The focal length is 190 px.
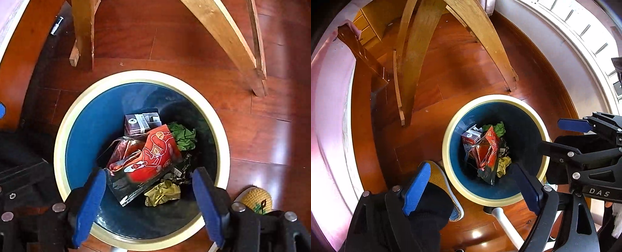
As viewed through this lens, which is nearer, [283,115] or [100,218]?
[100,218]

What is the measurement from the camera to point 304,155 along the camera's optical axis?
1.287ft

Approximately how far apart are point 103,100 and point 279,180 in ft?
1.51

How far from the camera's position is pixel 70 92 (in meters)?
0.55

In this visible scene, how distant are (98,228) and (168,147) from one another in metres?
0.18

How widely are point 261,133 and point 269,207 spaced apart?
192 millimetres

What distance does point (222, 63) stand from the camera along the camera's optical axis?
47.3 cm

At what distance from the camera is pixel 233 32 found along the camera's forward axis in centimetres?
21.7

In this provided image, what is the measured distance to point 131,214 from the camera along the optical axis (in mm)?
310

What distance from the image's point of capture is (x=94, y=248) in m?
0.45

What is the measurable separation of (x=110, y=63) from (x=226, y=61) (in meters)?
0.34

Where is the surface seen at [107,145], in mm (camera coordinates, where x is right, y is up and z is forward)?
(-95, -40, 361)

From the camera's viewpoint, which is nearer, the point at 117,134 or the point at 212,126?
the point at 212,126

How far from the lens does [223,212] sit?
75 millimetres

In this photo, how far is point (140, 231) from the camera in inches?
9.69

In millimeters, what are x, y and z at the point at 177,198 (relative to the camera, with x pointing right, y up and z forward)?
(48, -151, 368)

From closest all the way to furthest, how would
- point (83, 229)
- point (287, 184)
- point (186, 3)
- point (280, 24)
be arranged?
point (83, 229), point (186, 3), point (287, 184), point (280, 24)

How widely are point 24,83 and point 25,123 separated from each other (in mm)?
247

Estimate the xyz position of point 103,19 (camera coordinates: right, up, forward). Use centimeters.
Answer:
(-18.6, 38.5, 57.8)

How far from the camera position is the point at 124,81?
0.784 feet

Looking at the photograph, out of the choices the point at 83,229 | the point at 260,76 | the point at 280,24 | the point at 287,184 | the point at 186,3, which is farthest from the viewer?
the point at 280,24

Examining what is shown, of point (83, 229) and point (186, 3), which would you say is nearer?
point (83, 229)

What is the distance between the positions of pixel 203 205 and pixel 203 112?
13.9 cm
